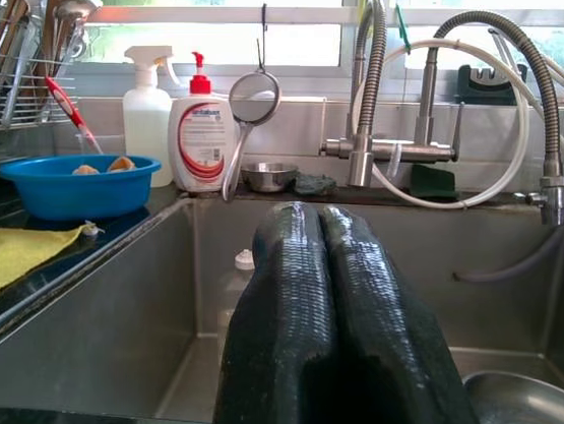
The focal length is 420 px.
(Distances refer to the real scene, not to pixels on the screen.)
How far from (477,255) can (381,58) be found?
0.32 m

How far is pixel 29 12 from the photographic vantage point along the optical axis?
494mm

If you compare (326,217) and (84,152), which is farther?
(84,152)

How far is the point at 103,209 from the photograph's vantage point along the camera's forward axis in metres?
0.43

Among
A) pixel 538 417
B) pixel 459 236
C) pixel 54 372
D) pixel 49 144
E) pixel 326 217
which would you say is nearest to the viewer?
pixel 326 217

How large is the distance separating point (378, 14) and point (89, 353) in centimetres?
41.8

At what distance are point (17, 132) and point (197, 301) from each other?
0.36 m

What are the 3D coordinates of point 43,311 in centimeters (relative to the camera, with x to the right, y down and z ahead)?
(-15.9, 6.6, 27.2)

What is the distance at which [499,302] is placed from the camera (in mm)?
574

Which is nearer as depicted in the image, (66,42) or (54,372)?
(54,372)

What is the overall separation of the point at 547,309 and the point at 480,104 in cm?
31.3

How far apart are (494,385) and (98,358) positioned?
1.431 feet

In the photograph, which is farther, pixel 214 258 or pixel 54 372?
pixel 214 258

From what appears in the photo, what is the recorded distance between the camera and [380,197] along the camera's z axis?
0.56m

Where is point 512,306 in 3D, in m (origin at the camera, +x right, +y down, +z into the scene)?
(0.332, 0.136, 0.573)

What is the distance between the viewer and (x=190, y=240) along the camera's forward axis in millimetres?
580

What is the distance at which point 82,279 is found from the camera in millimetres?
322

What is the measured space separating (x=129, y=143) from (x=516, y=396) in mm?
602

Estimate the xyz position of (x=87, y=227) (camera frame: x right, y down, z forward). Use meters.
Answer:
(-0.187, 0.015, 0.393)

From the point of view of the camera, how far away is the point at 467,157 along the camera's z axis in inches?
22.71

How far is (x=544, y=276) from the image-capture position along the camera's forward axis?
1.825 feet

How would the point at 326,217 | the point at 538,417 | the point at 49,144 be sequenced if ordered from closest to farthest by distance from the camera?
1. the point at 326,217
2. the point at 538,417
3. the point at 49,144

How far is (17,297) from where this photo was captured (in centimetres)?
27.0
